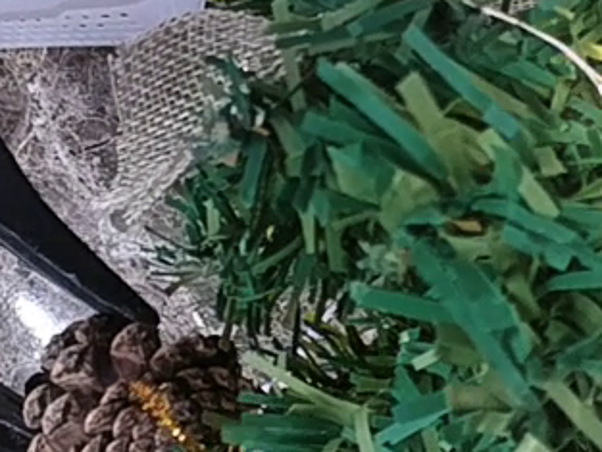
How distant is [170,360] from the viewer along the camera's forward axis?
10.7 cm

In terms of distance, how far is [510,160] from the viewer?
0.061 meters

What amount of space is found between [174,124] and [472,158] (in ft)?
0.219

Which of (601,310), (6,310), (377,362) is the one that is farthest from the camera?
(6,310)

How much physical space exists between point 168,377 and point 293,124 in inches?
1.96

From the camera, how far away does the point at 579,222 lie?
60 mm

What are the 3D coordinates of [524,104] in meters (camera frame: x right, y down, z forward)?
(0.024, -0.013, 0.068)

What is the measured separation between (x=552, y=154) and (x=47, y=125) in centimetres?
35.7

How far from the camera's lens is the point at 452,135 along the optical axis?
0.210ft

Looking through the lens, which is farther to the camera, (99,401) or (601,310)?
(99,401)

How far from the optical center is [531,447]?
0.058 meters

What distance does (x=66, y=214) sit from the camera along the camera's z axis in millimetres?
351

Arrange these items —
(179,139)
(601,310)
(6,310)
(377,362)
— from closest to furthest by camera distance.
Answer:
(601,310) < (377,362) < (179,139) < (6,310)

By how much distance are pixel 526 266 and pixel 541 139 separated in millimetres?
14

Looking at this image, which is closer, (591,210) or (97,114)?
(591,210)

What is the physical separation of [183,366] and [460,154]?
0.064 m

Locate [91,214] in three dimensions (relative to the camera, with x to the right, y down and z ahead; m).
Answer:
(-0.115, -0.006, 0.348)

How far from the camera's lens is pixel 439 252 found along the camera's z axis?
2.46 inches

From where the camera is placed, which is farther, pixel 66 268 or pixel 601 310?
pixel 66 268

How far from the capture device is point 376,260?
7.0 centimetres

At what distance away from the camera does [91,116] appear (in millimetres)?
366

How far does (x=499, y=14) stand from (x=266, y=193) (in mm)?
40

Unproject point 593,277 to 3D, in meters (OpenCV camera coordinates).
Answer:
(0.028, 0.005, 0.059)
